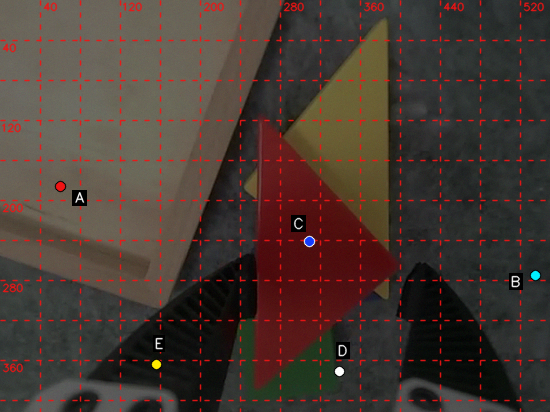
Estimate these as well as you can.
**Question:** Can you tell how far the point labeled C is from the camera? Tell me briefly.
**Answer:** 13.0 cm or so.

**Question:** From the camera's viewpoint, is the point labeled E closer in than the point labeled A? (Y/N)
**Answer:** Y.

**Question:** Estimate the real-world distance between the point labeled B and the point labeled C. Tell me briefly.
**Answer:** It's about 10.0 cm.

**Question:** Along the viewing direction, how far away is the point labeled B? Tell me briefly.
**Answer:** Depth: 15.8 cm.

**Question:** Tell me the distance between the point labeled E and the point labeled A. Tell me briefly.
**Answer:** About 8.7 cm apart.

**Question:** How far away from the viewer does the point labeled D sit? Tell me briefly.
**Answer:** Close to 16.4 cm.

